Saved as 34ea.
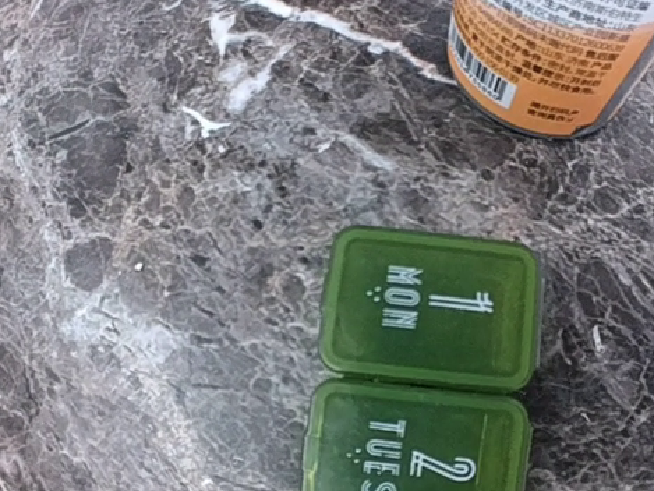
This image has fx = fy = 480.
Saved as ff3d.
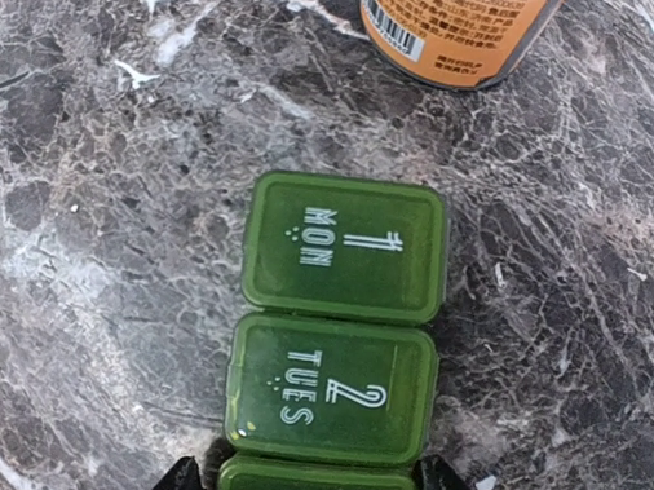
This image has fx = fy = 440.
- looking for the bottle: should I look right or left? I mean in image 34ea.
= right
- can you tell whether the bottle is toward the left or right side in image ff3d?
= right
